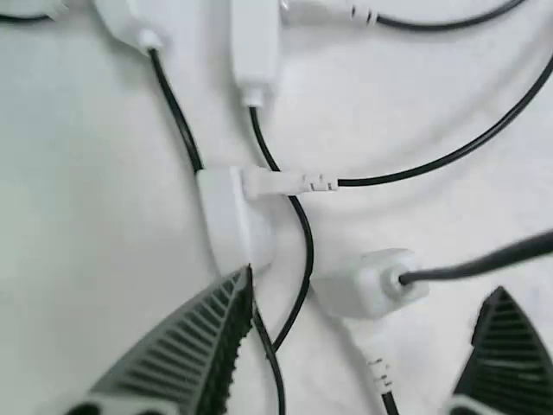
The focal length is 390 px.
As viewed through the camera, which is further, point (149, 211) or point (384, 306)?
point (149, 211)

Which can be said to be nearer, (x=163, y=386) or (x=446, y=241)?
(x=163, y=386)

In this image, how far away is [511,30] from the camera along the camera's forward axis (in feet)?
0.553

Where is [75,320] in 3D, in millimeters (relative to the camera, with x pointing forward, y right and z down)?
(210, -103, 62)

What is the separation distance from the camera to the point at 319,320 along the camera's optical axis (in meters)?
0.187

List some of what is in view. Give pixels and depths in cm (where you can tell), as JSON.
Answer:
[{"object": "white block", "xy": [234, 220], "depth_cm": 17.4}, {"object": "white plug", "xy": [354, 286]}]

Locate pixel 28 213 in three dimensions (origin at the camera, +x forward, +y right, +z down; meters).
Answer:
(0.216, -0.132, 0.005)

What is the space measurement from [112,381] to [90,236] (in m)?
0.139

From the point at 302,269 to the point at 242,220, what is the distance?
0.132 feet

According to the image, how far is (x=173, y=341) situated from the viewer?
9.6cm

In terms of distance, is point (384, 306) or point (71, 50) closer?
point (384, 306)

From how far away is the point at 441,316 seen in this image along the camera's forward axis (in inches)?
6.94

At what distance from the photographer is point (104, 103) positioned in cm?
20.3

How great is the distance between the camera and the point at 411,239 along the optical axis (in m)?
0.177

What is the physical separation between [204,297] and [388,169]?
0.352ft

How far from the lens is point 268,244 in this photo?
184mm

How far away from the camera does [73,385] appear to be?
0.219 metres

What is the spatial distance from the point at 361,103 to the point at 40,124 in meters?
0.162
